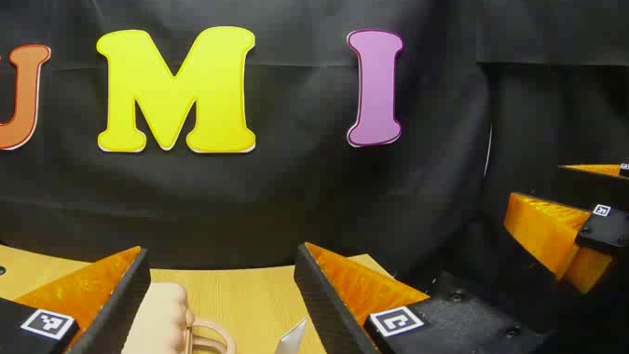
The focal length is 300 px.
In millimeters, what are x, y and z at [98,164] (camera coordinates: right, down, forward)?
(-427, -12, 478)

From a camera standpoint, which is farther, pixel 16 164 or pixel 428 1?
pixel 428 1

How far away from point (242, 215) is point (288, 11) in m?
0.50

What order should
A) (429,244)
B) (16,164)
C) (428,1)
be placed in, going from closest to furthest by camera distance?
(16,164), (428,1), (429,244)

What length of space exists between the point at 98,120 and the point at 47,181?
207 millimetres

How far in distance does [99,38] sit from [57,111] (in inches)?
7.89

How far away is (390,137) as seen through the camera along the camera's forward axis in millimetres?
659

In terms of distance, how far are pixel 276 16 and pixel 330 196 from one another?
0.45 m

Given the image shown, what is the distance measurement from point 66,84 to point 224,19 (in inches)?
14.58

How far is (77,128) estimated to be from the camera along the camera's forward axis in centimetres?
44.5

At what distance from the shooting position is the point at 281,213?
2.111 ft

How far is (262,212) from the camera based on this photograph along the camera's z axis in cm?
62.6

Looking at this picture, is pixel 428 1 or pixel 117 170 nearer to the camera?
pixel 117 170

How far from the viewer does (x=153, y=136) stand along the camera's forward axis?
502 millimetres

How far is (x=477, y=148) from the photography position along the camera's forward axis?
2.398 ft

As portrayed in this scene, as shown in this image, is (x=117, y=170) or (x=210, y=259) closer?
(x=117, y=170)

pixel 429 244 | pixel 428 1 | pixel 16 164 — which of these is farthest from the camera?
pixel 429 244

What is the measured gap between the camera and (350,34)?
565mm

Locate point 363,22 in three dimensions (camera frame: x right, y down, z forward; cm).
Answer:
(13.1, -37.0, 56.8)

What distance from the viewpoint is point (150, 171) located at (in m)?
0.52

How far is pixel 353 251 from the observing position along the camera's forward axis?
75.4 centimetres

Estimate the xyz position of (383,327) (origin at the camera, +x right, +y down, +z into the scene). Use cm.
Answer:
(2.3, 5.0, 7.5)

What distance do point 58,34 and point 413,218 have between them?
99.7cm
